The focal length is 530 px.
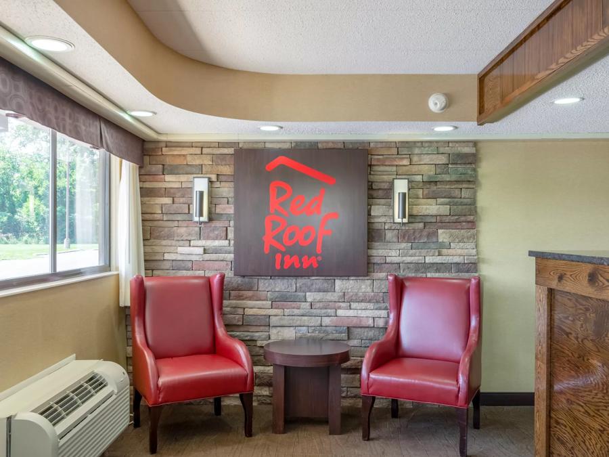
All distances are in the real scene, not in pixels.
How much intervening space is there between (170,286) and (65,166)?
3.54 ft

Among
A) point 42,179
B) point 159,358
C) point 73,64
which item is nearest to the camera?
point 73,64

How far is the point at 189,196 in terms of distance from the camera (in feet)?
13.7

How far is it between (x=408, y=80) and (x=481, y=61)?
526 mm

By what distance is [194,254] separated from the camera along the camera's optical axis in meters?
4.18

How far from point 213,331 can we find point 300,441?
984mm

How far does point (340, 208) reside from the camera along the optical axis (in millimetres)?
4105

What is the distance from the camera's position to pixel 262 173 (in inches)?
163

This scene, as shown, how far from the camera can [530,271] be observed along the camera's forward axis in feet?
13.7

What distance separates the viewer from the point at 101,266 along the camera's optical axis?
3846mm

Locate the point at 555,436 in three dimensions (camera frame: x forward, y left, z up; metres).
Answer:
(2.36, -1.12, -0.92)

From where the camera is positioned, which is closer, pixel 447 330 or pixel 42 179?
pixel 42 179

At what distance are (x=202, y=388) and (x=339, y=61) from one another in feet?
7.21

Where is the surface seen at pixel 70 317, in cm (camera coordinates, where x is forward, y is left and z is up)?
(316, 140, -53)

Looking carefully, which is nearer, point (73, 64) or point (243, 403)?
point (73, 64)

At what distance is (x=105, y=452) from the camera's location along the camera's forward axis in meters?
3.17

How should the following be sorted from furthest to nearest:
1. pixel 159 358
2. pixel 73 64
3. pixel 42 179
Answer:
pixel 159 358 → pixel 42 179 → pixel 73 64

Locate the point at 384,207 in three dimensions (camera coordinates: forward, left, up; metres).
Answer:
(4.16, -0.62, 0.16)

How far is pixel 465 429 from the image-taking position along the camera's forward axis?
3.22 metres

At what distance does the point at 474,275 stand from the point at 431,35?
2021 millimetres

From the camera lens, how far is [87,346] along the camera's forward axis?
3.41 metres

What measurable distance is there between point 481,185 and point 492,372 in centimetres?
148

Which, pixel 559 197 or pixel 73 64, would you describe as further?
pixel 559 197
